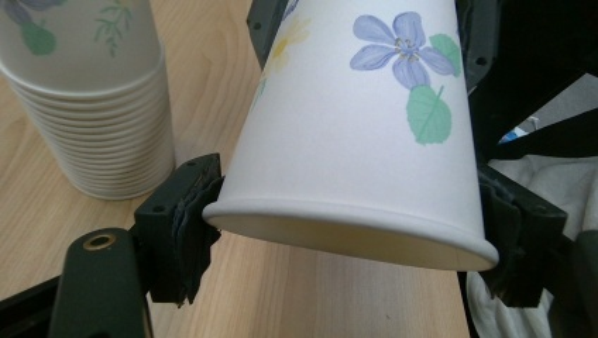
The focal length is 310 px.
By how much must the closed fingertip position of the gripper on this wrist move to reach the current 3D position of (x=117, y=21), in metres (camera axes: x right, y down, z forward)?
(-0.084, -0.068, 0.012)

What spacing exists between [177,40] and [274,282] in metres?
0.267

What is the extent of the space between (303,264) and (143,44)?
0.539 ft

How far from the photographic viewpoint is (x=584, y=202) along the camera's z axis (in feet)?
0.836

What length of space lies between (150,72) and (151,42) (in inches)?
0.55

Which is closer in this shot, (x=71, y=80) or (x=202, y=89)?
(x=71, y=80)

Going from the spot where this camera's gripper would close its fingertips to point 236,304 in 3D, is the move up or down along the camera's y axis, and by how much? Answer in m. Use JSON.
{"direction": "down", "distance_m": 0.077}

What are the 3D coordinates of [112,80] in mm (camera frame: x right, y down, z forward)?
(-85, -40, 138)

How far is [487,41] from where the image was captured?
10.4cm

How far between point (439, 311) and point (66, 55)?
0.869ft

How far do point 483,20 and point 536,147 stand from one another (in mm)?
356

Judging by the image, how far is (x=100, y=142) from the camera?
0.163 m

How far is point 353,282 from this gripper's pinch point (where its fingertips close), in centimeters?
13.0

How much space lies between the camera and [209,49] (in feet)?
1.067

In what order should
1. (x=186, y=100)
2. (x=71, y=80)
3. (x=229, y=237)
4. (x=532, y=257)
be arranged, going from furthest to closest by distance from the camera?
1. (x=186, y=100)
2. (x=229, y=237)
3. (x=71, y=80)
4. (x=532, y=257)

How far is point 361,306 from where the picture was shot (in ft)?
0.686

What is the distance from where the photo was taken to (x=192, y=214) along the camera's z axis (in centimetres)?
7.3

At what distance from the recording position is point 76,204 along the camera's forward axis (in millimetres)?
201

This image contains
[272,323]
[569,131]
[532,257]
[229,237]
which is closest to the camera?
[532,257]

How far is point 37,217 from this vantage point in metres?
0.190

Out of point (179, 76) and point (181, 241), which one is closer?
point (181, 241)

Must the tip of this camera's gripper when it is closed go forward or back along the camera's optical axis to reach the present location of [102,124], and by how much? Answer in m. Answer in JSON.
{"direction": "forward", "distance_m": 0.039}

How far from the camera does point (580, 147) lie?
0.336 meters

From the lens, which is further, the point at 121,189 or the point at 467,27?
the point at 121,189

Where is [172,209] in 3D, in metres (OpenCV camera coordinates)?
(-0.028, 0.009, 0.067)

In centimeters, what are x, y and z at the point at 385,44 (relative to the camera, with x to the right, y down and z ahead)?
(1.7, -2.4, 5.8)

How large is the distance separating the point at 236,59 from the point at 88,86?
0.691 feet
